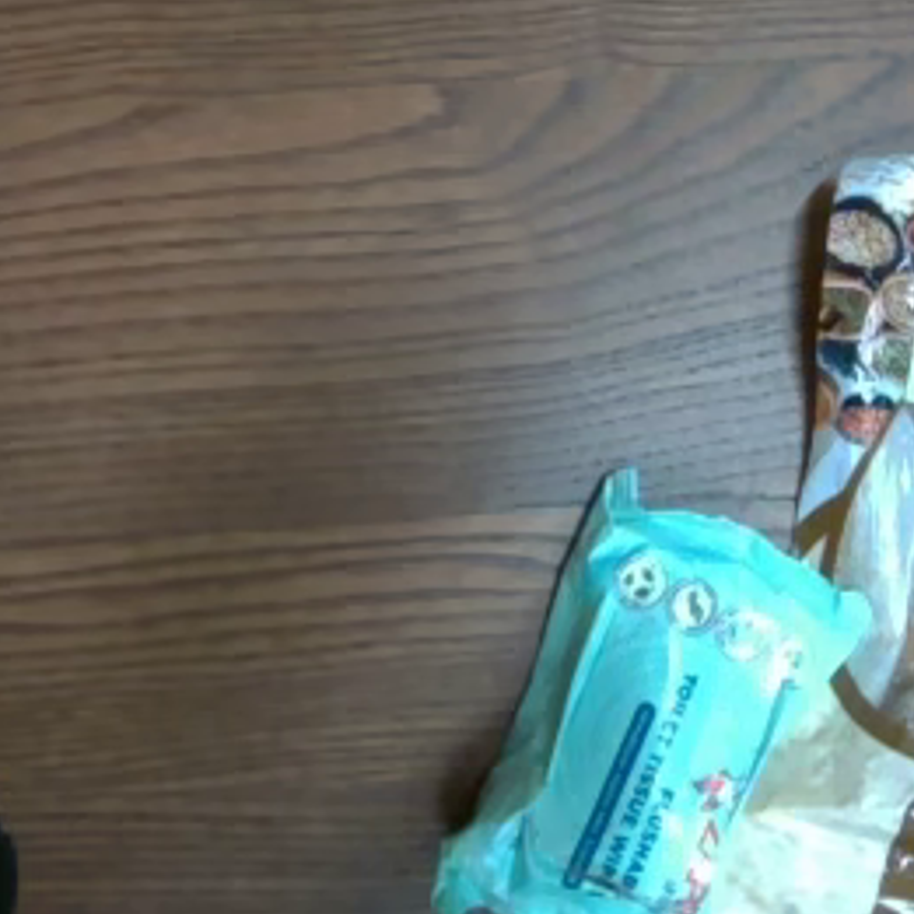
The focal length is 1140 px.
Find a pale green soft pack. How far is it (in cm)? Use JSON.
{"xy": [698, 635], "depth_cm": 29.2}
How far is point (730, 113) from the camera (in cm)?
32.6
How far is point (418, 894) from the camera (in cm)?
31.3
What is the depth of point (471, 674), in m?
0.316
